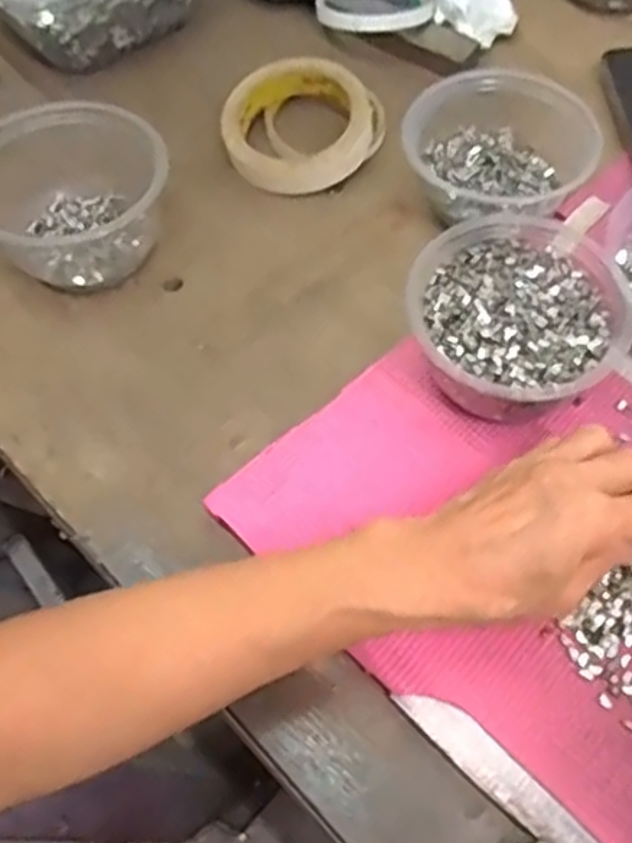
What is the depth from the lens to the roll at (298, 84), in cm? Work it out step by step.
Edge pixels: (220, 126), (386, 126)
Real size parallel to the image plane ≈ 11.2 cm
Size in pixels = 386 - 220 = 166 px
Focal length ≈ 830 px
Distance = focal length * real size / size in pixels = 830 * 11.2 / 166 = 56.0 cm
